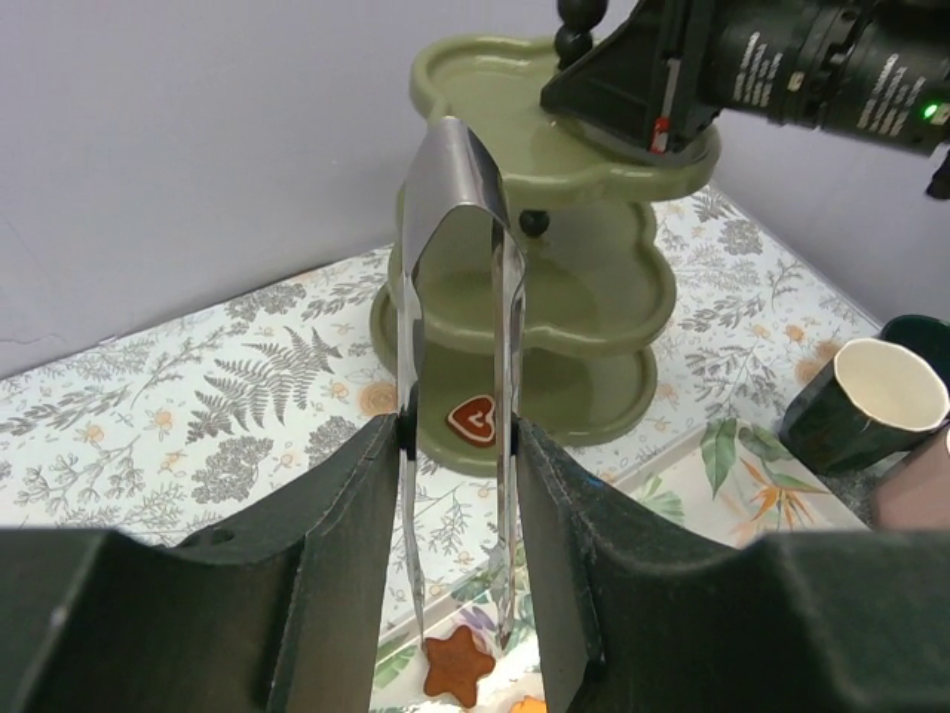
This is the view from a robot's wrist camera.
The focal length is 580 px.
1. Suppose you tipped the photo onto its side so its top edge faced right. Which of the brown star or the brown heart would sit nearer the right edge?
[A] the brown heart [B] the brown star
A
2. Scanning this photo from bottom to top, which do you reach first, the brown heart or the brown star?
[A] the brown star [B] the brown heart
A
